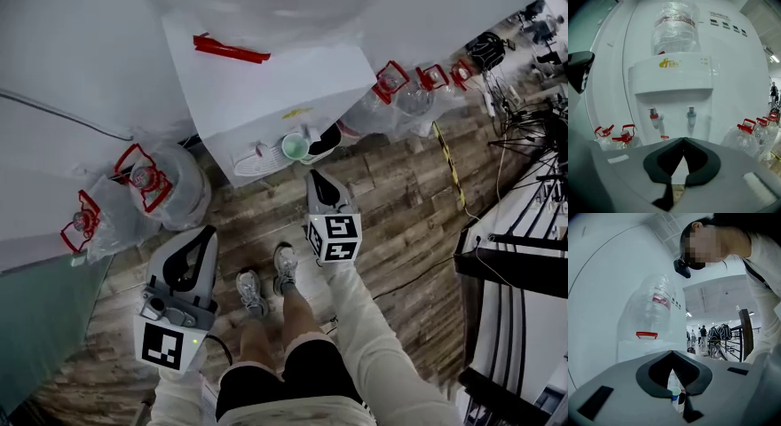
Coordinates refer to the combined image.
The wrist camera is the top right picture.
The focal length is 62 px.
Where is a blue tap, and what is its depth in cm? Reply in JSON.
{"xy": [691, 116], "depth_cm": 15.9}
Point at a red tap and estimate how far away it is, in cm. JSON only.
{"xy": [654, 117], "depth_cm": 16.2}
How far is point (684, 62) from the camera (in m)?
0.15
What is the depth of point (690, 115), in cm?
15.9
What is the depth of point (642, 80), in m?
0.16
